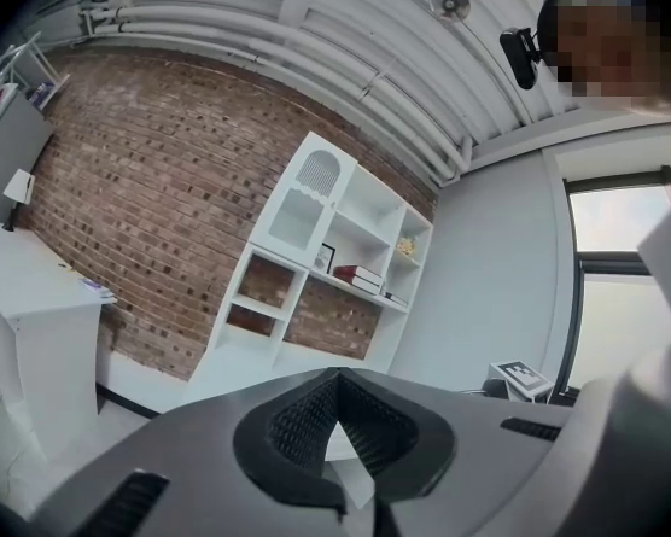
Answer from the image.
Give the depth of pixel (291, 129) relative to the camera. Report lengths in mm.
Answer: Its depth is about 1096 mm.
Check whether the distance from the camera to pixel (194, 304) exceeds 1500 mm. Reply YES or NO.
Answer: NO
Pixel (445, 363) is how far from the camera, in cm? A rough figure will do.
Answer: Roughly 99 cm from the viewpoint.
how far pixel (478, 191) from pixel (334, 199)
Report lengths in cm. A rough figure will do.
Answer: Just about 137 cm.
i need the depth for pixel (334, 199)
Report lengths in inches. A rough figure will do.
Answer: Looks like 34 in.
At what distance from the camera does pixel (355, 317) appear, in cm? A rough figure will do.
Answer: 126 cm, roughly.
